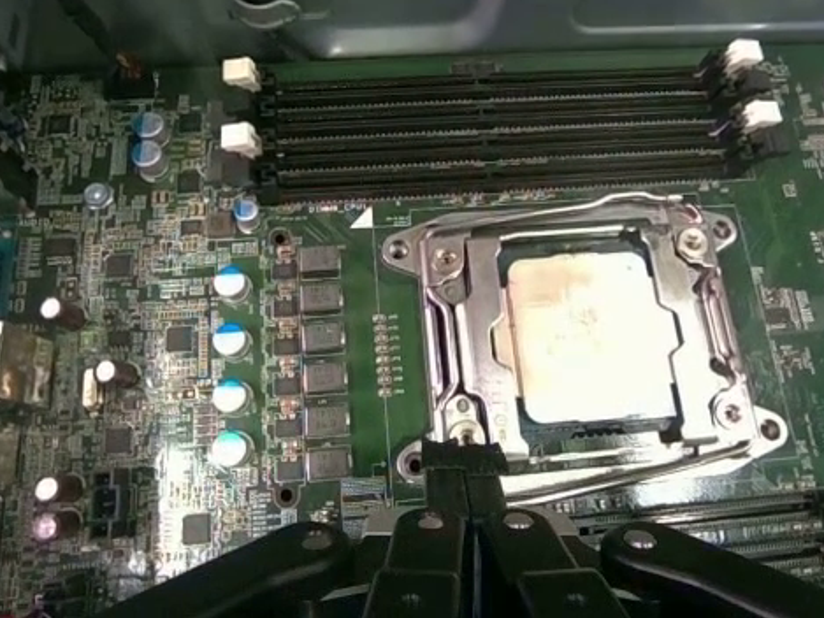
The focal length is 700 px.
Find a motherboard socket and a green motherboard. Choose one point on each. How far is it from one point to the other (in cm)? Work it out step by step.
Motherboard socket: at (584, 344), depth ≈ 18.2 cm
Green motherboard: at (178, 220), depth ≈ 19.5 cm
Gap across the image ≈ 11.6 cm
Depth gap = 19.5 - 18.2 = 1.3 cm
Straight-line distance = sqrt(gap across the image^2 + depth gap^2) = sqrt(11.6^2 + 1.3^2) = 11.7 cm
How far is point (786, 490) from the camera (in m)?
0.180
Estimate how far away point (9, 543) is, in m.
0.163
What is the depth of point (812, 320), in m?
0.197
